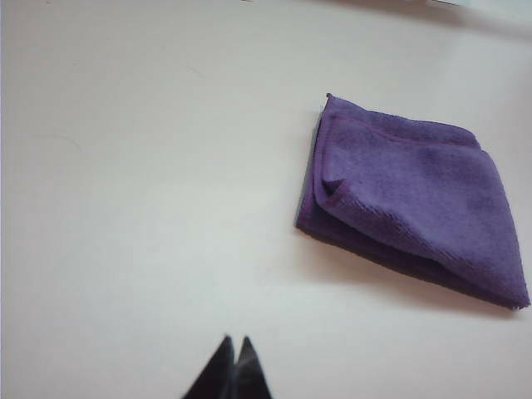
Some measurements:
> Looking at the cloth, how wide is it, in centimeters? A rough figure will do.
Around 15 cm
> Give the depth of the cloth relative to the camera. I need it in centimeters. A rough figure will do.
Around 27 cm
